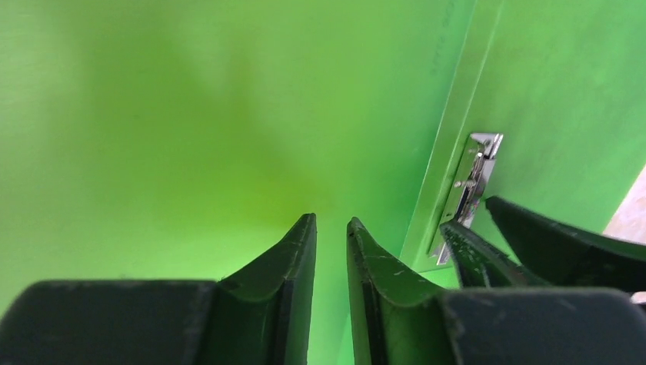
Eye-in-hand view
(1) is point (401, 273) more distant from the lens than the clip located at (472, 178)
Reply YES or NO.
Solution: NO
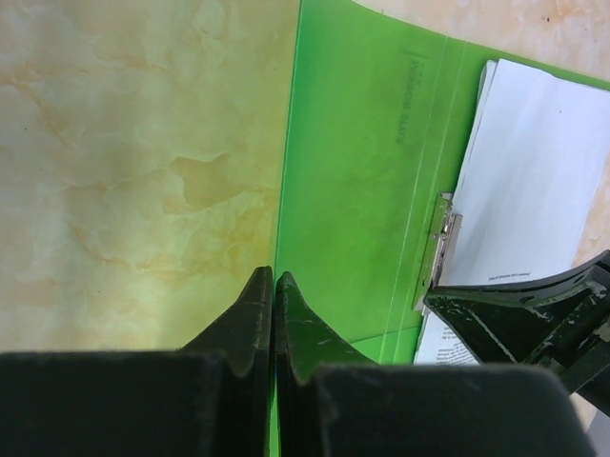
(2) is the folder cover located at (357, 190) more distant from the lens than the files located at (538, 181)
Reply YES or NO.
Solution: NO
